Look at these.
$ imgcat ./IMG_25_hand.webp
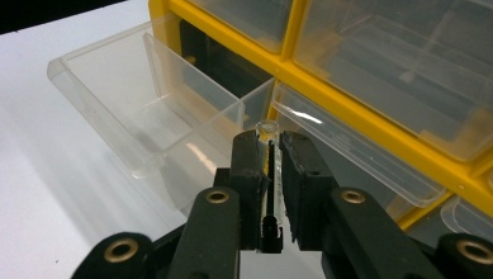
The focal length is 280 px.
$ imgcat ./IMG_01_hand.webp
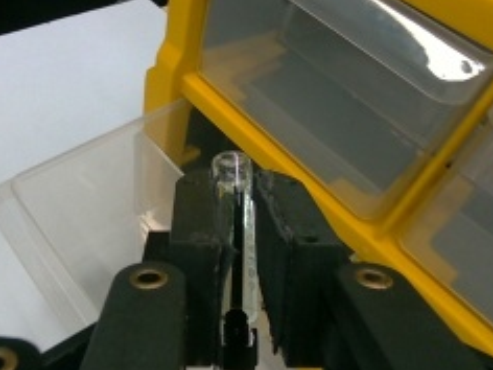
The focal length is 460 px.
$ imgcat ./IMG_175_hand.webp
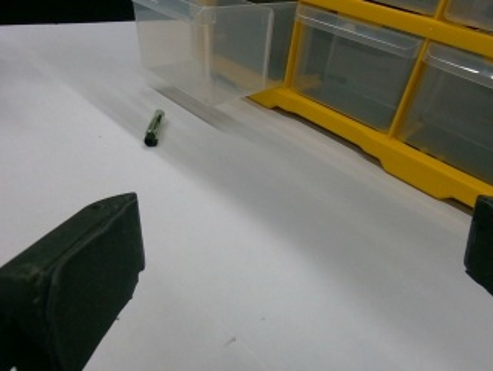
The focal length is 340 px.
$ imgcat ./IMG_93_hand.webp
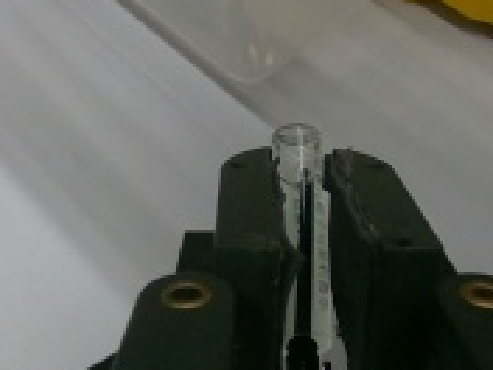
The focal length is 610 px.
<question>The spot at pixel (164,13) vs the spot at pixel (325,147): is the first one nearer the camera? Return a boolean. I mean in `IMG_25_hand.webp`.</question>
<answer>false</answer>
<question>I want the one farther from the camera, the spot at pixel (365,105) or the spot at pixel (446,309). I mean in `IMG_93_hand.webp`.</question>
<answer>the spot at pixel (365,105)</answer>
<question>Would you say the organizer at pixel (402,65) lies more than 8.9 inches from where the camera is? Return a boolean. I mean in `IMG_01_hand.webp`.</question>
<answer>false</answer>
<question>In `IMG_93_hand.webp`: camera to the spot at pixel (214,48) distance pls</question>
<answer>6.4 inches</answer>
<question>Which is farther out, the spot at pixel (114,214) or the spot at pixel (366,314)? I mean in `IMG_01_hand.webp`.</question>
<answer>the spot at pixel (114,214)</answer>
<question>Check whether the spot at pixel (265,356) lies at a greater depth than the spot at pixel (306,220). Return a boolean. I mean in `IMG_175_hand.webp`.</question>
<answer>false</answer>
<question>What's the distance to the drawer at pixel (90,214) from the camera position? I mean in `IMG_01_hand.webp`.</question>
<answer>9.6 inches</answer>
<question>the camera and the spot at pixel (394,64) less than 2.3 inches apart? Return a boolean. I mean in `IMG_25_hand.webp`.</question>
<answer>false</answer>
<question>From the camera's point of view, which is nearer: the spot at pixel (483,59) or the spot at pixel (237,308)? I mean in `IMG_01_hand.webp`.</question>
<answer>the spot at pixel (237,308)</answer>
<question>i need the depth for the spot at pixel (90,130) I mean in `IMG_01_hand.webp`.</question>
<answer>14.0 inches</answer>
